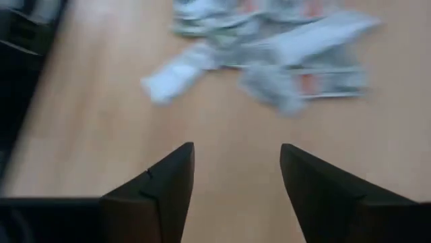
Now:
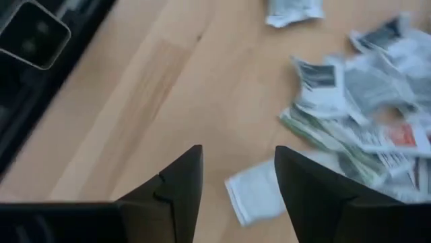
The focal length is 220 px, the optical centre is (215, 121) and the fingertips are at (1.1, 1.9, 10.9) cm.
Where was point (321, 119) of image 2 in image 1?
[196, 20]
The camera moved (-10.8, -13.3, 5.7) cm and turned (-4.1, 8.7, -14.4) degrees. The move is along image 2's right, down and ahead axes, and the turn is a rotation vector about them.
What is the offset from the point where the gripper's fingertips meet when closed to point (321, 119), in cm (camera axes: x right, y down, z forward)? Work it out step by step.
Match in image 1: (196, 20)
Lens distortion: small
Without the rotation = (196, 20) rotated by (4.1, -8.7, 14.4) degrees = (190, -7)
Disparity in x = 190 - 321 = -131 px
Pixels from centre = 190 - 215 = -25 px
Depth = (focal length * move right - pixels from centre * move ahead) / disparity = (220 * (-10.8) - (-25) * 5.7) / (-131) = (-2376 - (-142.5)) / (-131) = -2233.5 / (-131) = 17.0 cm
Right of the camera = (x - centre x) * depth / focal length = (321 - 215) * 17.0 / 220 = 8.2 cm
Down from the camera = (y - centre y) * depth / focal length = (119 - 121) * 17.0 / 220 = -0.2 cm
Offset = (right, down, depth) - fingertips = (8.2, -0.2, 17.0) - (1.1, 1.9, 10.9) = (7.1, -2.1, 6.1) cm
If I closed now, would that point be between the fingertips? no
